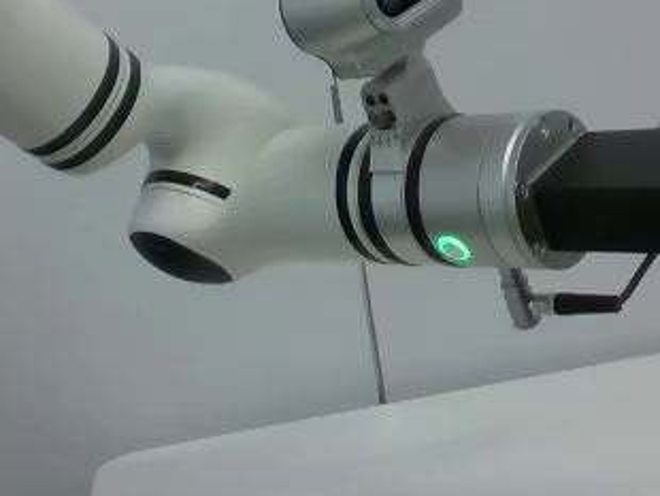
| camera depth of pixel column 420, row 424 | 815 millimetres. |
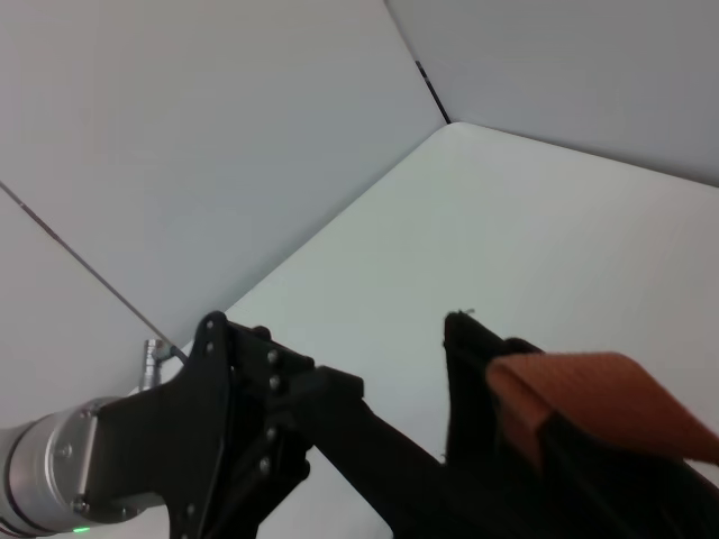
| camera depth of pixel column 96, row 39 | 597 millimetres. |
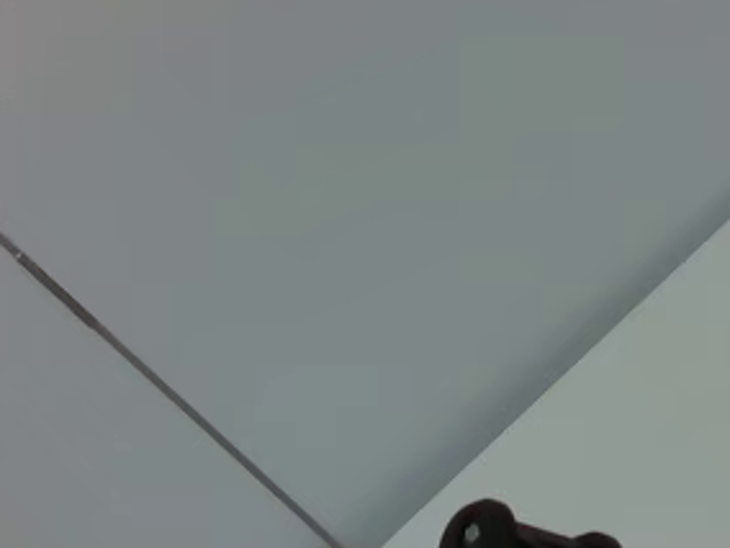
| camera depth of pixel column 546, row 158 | 709 millimetres. |
